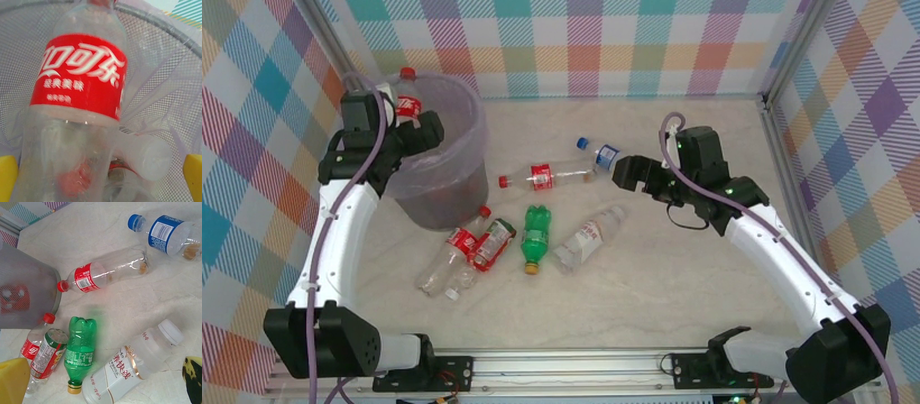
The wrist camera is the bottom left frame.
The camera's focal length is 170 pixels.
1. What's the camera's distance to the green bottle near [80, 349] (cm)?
Roughly 33.5 cm.
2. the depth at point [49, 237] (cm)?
Roughly 58.9 cm.
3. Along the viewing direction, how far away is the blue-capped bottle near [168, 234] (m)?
Roughly 0.263 m.
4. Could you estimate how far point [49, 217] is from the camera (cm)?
Roughly 61.7 cm.
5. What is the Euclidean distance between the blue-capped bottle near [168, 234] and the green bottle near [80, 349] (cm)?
Roughly 26.4 cm.
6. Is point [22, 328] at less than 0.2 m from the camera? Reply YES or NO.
NO.
